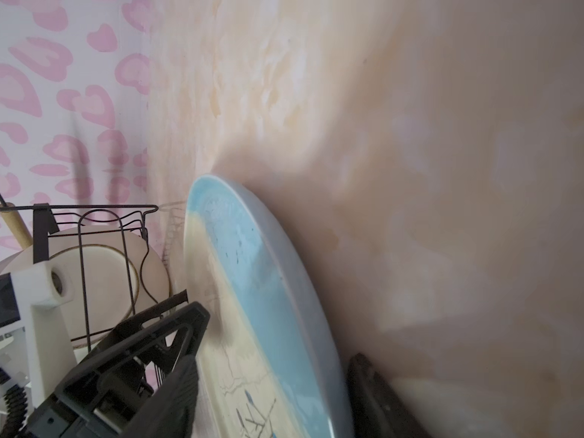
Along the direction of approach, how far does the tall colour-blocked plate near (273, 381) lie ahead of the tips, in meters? 0.028
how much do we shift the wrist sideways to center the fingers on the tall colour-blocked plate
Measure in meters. right: 0.003
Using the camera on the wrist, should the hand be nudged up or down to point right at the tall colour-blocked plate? down
